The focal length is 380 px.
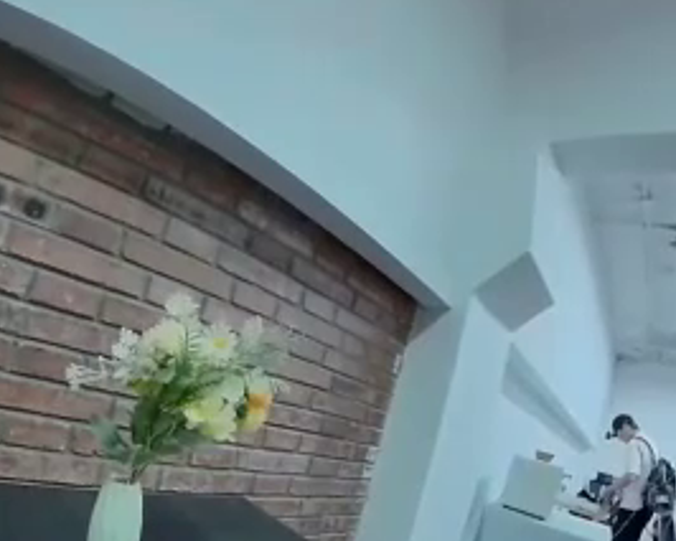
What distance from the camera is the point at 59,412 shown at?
0.53 metres

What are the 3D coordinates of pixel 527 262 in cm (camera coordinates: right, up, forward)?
(58.6, 4.8, 117.3)

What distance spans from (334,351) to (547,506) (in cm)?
134.6

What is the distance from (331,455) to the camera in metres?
0.98

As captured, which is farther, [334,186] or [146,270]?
[334,186]

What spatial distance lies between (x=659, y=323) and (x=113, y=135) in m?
5.58

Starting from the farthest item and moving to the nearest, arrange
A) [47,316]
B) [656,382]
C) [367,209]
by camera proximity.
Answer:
[656,382]
[367,209]
[47,316]

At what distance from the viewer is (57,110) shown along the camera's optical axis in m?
0.59

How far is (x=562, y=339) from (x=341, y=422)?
1.95 meters

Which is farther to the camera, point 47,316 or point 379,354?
point 379,354

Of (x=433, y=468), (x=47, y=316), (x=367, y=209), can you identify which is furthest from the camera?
(x=433, y=468)

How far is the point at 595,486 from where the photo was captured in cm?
376.0

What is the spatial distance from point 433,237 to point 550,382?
1.59 metres

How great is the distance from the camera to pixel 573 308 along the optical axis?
2.53 metres

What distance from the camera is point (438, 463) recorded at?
3.419ft

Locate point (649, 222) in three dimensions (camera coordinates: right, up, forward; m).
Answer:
(2.504, 0.564, 2.802)

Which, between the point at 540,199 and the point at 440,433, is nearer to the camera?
the point at 440,433

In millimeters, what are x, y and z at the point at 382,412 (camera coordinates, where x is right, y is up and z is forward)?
(146, -445, 1159)

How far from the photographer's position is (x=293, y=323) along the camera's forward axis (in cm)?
92.0

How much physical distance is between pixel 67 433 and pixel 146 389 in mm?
380

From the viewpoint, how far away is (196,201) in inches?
30.19

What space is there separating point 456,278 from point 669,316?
437.4 cm

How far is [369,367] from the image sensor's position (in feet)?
3.69
